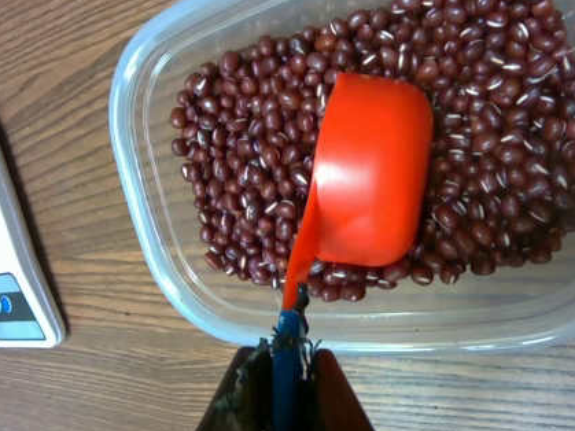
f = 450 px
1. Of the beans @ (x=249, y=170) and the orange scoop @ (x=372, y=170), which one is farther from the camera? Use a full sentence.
As for the orange scoop @ (x=372, y=170) and the beans @ (x=249, y=170), the farther away is the beans.
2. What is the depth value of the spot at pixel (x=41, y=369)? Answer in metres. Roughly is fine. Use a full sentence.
From the viewpoint of this photo, the spot at pixel (x=41, y=369) is 0.36 metres away.
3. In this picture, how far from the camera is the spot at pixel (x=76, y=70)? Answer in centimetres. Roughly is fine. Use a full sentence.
The spot at pixel (x=76, y=70) has a depth from the camera of 26 centimetres.
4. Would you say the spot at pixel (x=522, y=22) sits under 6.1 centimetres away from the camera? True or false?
False
